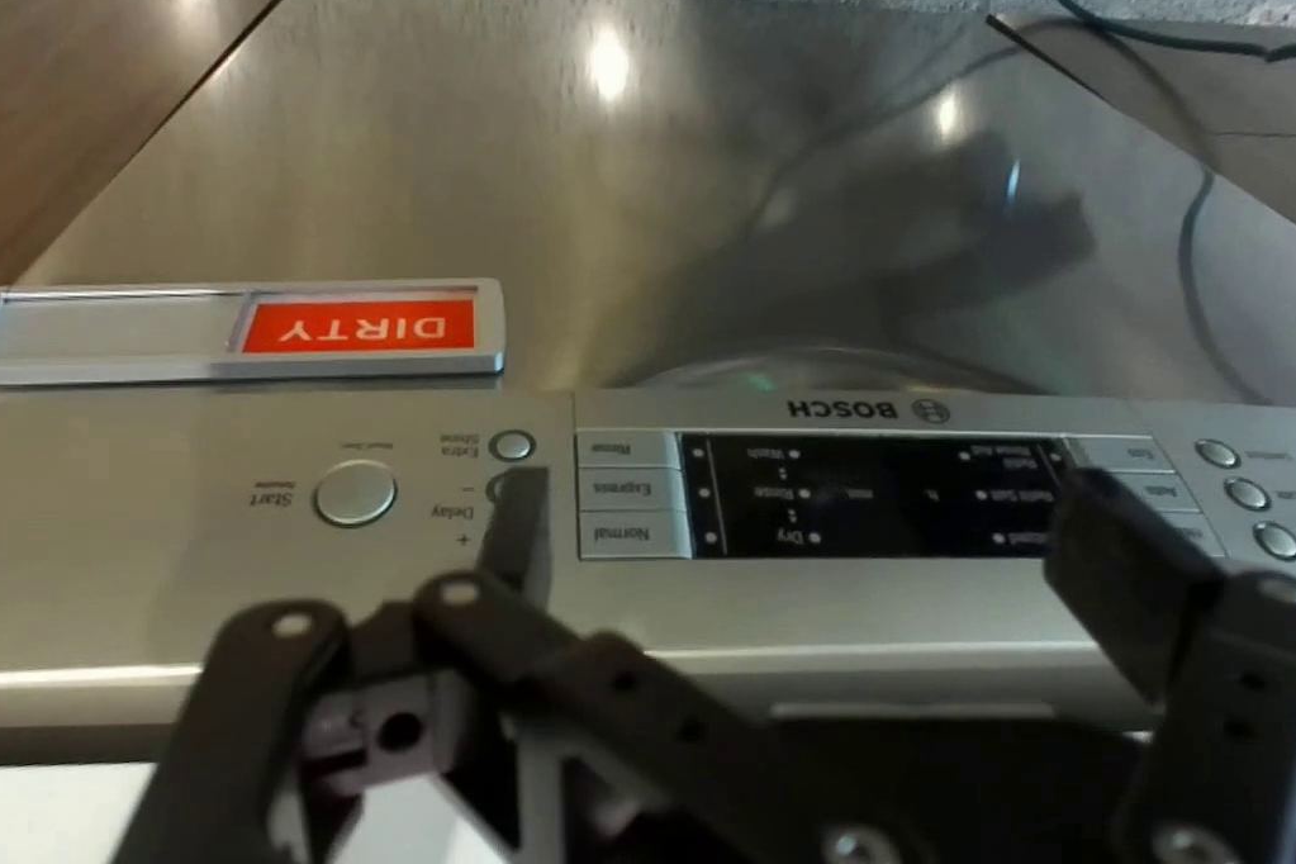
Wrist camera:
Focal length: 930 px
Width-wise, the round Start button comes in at 2.1cm.
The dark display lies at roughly 25.8cm from the camera.
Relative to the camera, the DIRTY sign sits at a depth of 31.1cm.
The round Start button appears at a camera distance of 24.3cm.
